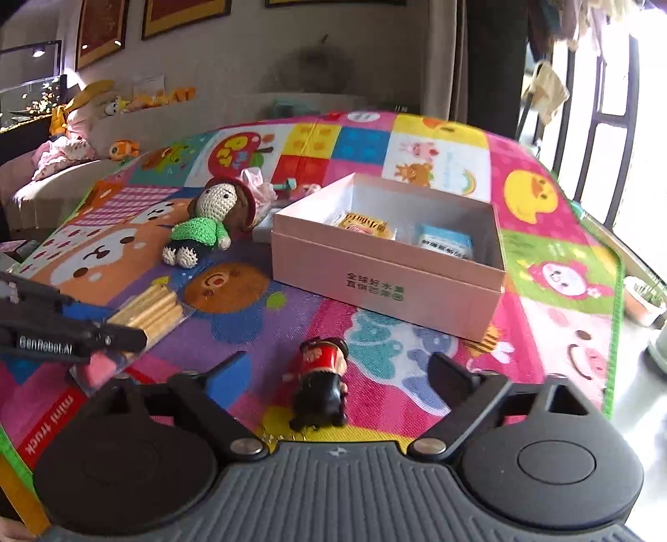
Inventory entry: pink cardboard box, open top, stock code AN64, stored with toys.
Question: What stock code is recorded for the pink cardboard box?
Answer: The stock code is AN64.

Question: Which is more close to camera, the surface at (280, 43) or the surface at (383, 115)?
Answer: surface at (383, 115)

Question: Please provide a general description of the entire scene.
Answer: A brightly patterned covering with cartoon animals is spread out in a room, with a doll, a small figure and an open box resting on it. Black gripper parts occupy the foreground, and another black device marked "ROBOTERA" extends in from the left. Behind the covering are a pale sofa with cushions and toys, framed pictures on the wall, and bright windows to the right.

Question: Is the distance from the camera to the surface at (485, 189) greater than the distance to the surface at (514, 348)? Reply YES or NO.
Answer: YES

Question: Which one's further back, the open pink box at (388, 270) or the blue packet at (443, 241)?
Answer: blue packet

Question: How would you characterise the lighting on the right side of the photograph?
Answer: The right side is very brightly lit by daylight from the windows, which appear overexposed.

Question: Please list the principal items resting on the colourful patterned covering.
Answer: The items are a crocheted doll, an open pink box containing packets, a small red and black figure, and a clear packet of tan sticks.

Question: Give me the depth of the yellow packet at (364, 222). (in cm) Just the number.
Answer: 31.3

